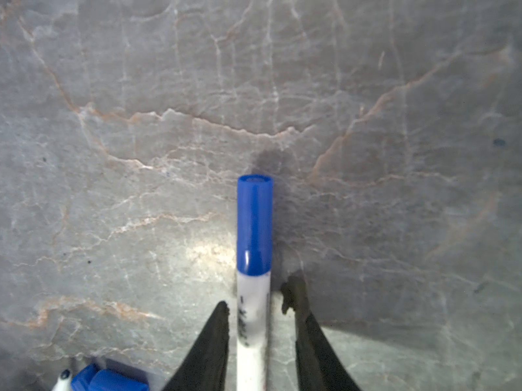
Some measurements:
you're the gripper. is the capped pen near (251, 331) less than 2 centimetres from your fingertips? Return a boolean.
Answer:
True
